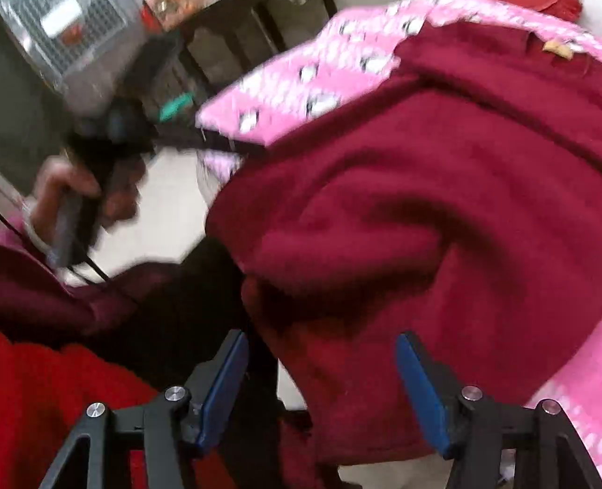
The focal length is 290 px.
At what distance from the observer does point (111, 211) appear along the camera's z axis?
205 millimetres

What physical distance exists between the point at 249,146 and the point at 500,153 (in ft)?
0.752

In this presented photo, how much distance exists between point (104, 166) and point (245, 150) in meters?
0.127

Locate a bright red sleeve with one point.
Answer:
(10, 398)

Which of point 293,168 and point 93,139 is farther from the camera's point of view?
point 293,168

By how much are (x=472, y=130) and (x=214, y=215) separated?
0.918 feet

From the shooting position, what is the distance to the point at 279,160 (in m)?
0.299

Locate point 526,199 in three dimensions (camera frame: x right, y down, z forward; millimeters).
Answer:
(173, -38, 172)

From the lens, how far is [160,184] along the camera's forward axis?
186.2 cm

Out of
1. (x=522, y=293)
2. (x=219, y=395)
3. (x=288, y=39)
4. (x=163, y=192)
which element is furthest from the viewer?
(x=288, y=39)

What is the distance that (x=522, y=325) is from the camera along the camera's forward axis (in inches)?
5.31

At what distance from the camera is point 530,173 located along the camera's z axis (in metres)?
0.178

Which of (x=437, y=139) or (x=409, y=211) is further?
(x=437, y=139)

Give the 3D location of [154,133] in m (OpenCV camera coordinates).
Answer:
(-0.109, -0.083, 0.185)

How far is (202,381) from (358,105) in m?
0.318

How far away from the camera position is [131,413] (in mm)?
67

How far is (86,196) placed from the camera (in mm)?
188

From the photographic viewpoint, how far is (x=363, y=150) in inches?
9.47
